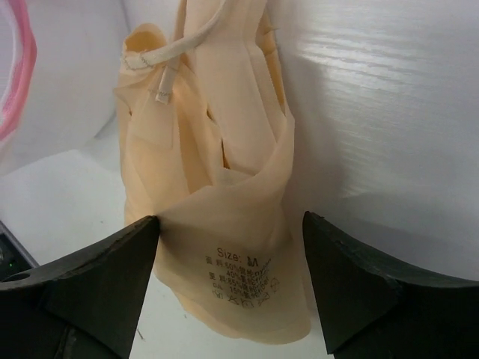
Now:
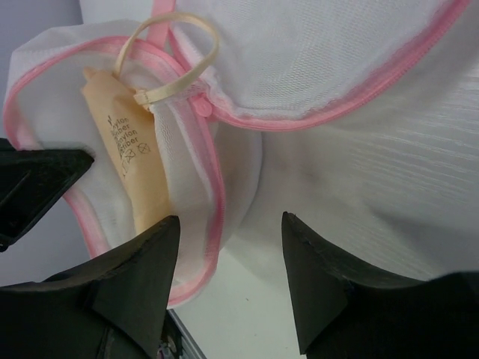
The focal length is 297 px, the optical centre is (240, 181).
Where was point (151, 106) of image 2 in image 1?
moved
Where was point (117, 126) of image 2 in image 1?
out of view
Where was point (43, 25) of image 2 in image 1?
out of view
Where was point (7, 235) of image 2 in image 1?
out of view
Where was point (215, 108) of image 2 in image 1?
moved
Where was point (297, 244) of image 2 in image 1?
on the gripper
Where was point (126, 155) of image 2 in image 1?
out of view
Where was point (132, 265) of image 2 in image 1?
on the gripper
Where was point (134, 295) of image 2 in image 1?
on the gripper
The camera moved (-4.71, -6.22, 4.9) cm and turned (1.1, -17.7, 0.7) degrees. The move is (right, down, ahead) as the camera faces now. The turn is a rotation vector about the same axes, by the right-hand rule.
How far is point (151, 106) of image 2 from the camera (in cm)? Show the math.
Same point in image 1: it moved, so can't triangulate
Depth: about 14.8 cm
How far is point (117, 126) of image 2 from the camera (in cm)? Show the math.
Same point in image 1: out of view, so can't triangulate
Depth: about 15.2 cm
